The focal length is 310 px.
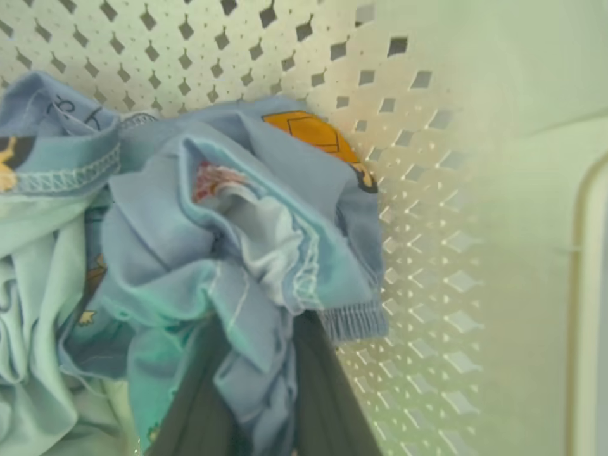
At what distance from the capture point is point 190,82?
0.399 feet

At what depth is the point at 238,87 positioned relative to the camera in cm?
11.9

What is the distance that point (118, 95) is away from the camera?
0.423 feet

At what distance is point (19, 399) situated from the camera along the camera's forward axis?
4.44 inches

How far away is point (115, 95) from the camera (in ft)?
0.422

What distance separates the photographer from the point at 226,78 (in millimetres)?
118

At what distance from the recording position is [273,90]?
11.9cm

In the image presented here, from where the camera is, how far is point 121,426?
0.481 ft
